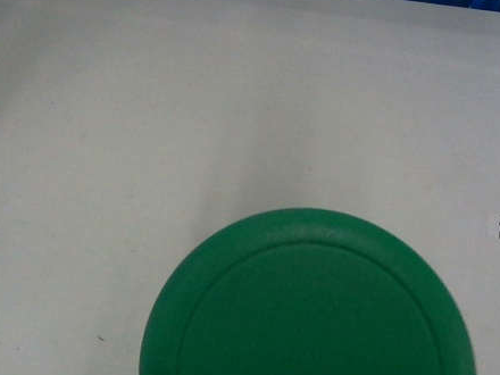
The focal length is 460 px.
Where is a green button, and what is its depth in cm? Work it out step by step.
Location: (309, 353)
Opposite edges: (141, 354), (473, 354)
Apparent size = 473 - 141 = 332 px
True size: about 4.8 cm
Distance = focal length * true size / apparent size = 460 * 4.8 / 332 = 6.7 cm
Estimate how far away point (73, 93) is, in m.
0.34
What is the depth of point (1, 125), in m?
0.32
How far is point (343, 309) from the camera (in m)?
0.07
